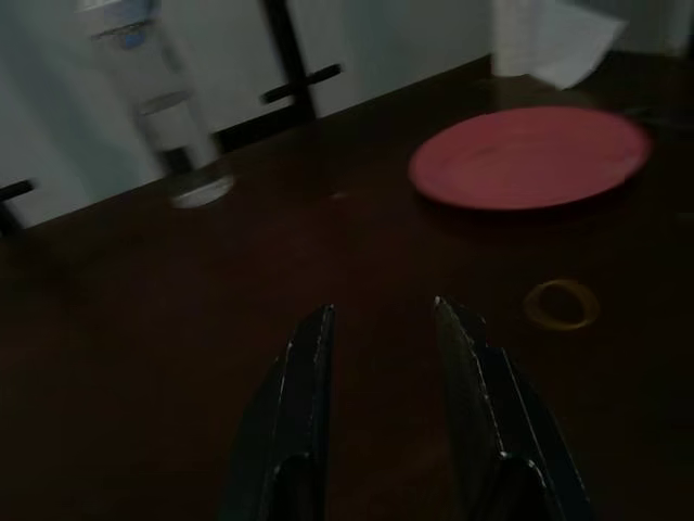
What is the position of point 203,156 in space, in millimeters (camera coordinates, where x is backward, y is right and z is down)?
(-476, -158, -113)

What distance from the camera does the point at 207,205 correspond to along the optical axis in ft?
1.564

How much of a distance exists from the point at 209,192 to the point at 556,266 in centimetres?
35.6

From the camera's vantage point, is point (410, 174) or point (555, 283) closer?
point (555, 283)

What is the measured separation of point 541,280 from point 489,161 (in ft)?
0.555

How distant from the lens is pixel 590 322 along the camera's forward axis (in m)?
0.238

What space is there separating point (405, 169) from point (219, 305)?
22.1 cm

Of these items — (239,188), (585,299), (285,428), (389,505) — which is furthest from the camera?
(239,188)

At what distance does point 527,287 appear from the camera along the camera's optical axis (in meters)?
0.270

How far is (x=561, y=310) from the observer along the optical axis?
249 millimetres

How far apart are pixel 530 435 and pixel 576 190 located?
0.303 m

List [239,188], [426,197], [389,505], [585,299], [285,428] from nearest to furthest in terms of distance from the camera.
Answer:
[285,428] → [389,505] → [585,299] → [426,197] → [239,188]

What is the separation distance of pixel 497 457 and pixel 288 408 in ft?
0.108

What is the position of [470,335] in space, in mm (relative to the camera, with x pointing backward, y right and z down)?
(-89, 24, 15)

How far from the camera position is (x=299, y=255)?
35.2 cm

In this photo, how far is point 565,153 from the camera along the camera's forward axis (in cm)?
37.8

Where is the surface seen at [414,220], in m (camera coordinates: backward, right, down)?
(-0.355, 0.051, -0.033)

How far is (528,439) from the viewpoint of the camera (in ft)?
0.224

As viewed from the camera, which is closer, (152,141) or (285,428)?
(285,428)

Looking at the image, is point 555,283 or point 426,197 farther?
point 426,197

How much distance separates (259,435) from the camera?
6.9 centimetres

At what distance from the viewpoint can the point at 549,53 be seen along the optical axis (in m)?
0.576

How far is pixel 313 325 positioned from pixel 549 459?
5.1 centimetres
